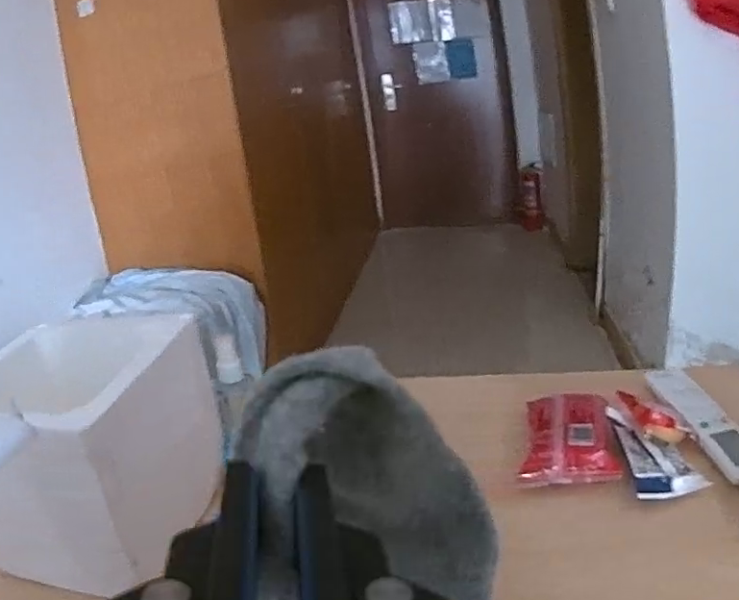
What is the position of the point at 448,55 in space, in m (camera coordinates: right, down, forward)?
(0.584, -1.671, 3.796)

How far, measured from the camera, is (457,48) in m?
3.771

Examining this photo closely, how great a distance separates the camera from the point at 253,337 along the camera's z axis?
5.880 feet

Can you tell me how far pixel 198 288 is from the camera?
173.7 cm

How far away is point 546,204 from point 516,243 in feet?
1.254

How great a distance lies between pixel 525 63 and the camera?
3.743 metres

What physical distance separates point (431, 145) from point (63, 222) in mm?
2854

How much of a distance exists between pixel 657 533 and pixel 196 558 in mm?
415

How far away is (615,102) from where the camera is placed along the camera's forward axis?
1.954 metres

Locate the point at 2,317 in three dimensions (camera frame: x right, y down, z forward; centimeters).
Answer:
(-100.7, 4.1, 140.2)

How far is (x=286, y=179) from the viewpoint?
2.153 meters

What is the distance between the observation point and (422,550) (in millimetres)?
125

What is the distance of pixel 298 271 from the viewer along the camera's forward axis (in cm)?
222.6

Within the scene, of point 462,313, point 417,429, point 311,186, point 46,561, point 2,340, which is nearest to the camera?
point 417,429

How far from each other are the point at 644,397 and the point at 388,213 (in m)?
3.762

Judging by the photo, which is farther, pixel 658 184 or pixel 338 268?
pixel 338 268

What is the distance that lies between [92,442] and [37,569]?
163mm

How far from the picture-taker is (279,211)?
2.053 meters

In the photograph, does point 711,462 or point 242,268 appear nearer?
point 711,462

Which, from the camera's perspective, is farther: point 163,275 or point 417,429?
point 163,275

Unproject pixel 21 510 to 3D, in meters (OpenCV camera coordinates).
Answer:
(-0.240, 0.148, 0.342)

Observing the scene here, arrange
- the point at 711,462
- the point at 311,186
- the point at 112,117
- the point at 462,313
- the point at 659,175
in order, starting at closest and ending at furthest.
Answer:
the point at 711,462 < the point at 659,175 < the point at 112,117 < the point at 311,186 < the point at 462,313

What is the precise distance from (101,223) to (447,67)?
9.139 ft
